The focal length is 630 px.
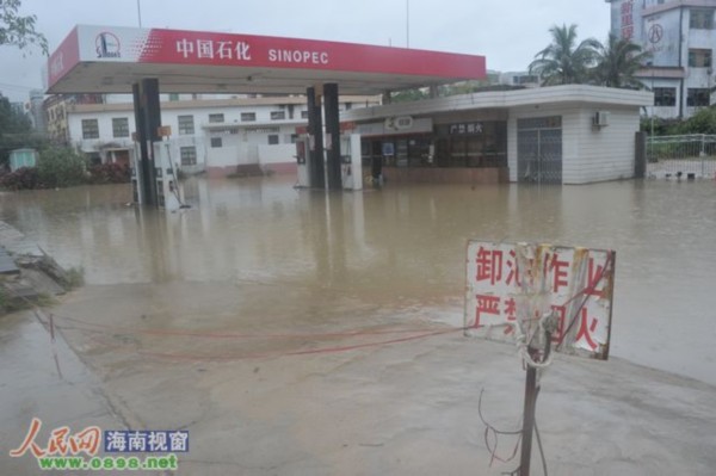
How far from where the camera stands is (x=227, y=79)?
21.4m

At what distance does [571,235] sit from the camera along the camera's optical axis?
1087 centimetres

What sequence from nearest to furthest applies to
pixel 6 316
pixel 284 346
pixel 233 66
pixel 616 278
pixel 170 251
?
pixel 284 346
pixel 6 316
pixel 616 278
pixel 170 251
pixel 233 66

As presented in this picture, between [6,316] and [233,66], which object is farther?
[233,66]

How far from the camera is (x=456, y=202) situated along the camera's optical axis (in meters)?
17.6

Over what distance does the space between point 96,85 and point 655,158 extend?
72.2 feet

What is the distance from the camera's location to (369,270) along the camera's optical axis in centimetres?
886

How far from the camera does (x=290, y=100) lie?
4944cm

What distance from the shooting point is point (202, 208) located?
19.6m

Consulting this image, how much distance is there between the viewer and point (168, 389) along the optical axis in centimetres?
439

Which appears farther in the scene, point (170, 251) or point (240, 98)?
point (240, 98)

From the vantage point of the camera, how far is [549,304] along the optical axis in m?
2.81

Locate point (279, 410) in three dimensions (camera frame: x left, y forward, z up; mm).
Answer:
(487, 3939, -1078)

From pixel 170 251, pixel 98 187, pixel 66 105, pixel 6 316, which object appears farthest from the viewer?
pixel 66 105

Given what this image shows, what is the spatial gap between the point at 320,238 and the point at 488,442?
8.92m

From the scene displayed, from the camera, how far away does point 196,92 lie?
2431 centimetres

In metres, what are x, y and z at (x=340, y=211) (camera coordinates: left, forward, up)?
(0.45, 16.56, 0.69)

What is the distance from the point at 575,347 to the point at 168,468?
209cm

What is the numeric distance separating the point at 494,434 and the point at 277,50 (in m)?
16.4

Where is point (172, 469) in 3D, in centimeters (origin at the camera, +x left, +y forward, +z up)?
(94, 321, -118)

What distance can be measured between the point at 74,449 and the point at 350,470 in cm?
148

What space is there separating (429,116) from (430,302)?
1981cm

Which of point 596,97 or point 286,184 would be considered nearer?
point 596,97
